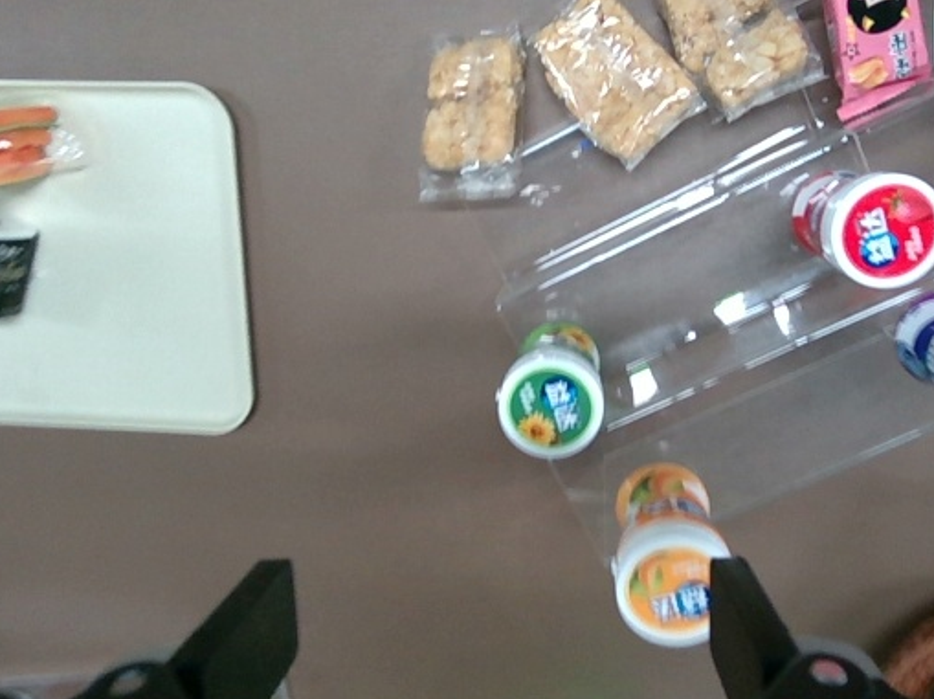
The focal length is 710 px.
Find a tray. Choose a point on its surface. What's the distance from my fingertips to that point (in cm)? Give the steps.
Where the fingertips would meet: pixel (508, 565), depth ≈ 15.5 cm
Tray: pixel (127, 340), depth ≈ 55.9 cm
Forward = object depth − fingertip depth = 55.9 − 15.5 = 40.4 cm
Right of the fingertips ≈ -32.9 cm
Down from the fingertips ≈ -3.9 cm
Total distance = √(forward² + right² + down²) = √(40.4² + (-32.9)² + (-3.9)²) = 52.2 cm
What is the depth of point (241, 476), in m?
0.580
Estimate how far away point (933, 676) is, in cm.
53.3
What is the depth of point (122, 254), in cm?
54.4
